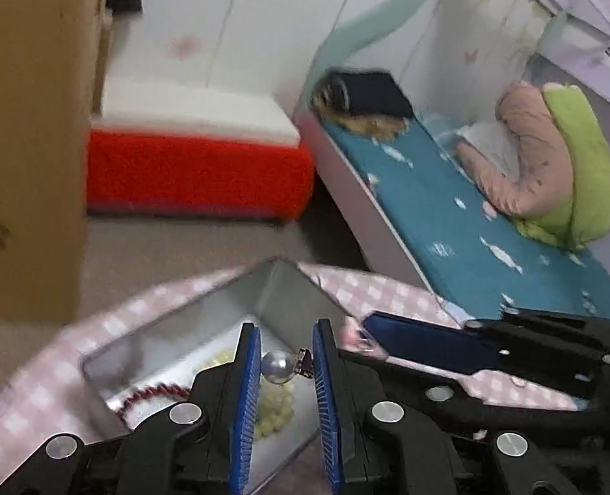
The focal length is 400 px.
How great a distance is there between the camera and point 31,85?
512mm

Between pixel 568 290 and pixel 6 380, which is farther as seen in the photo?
pixel 568 290

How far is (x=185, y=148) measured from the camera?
44.02 inches

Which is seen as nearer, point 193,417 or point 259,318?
point 193,417

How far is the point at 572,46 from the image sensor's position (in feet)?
5.081

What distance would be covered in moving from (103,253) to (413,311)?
1.071 metres

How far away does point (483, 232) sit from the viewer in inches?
47.64

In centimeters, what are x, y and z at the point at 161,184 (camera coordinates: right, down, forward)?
(-43.9, -19.5, 117.3)

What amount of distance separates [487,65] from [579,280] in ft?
3.628

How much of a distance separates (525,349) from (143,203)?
4.035 ft

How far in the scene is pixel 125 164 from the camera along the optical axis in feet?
3.517

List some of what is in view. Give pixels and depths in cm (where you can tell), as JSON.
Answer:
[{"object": "red bead bracelet", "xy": [153, 394]}, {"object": "open metal tin", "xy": [283, 297], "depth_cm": 26.9}, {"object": "bed", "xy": [473, 225], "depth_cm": 122.2}, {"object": "silver clasp", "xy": [276, 366], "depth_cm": 12.5}]

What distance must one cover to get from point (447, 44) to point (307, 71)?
66.6cm

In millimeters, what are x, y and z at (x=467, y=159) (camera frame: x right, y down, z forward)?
(657, -350, 1498)

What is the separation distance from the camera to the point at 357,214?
1.212m

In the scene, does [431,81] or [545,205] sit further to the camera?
[431,81]

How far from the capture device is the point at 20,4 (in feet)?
1.329

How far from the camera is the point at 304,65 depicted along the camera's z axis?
143.9 cm
